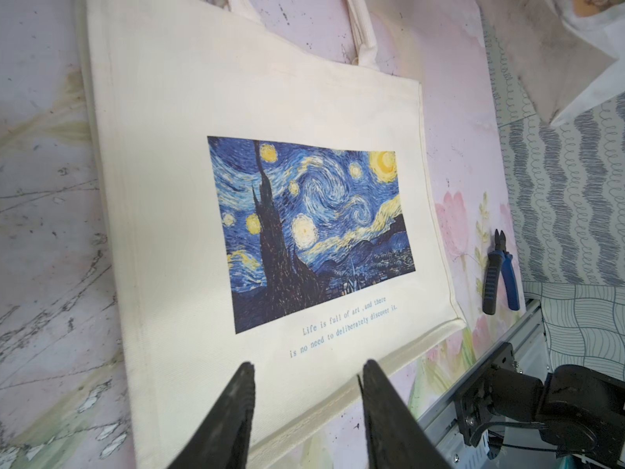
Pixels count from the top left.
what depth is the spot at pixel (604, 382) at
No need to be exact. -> 33 centimeters
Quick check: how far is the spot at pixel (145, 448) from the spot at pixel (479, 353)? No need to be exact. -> 48 centimeters
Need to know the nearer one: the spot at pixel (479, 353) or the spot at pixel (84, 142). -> the spot at pixel (84, 142)
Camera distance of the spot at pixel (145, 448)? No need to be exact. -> 15 centimeters
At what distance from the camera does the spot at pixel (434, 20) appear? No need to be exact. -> 44 centimeters
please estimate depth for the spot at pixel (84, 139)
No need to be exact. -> 16 centimeters
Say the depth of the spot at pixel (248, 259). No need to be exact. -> 21 centimeters
